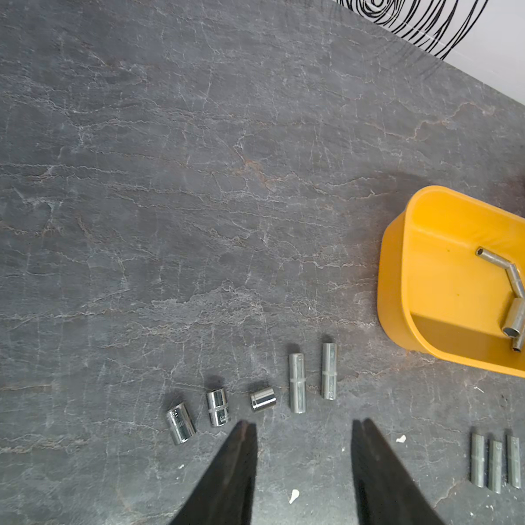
In the camera image, the thick socket at pixel (181,429) is absent from which side of the long silver socket at pixel (330,351): right or left? right
A box must be placed so both the long silver socket at pixel (330,351) and the thick socket at pixel (181,429) are to its right in the image. Which one should it sit just beside, the thick socket at pixel (181,429) or the long silver socket at pixel (330,351)? the thick socket
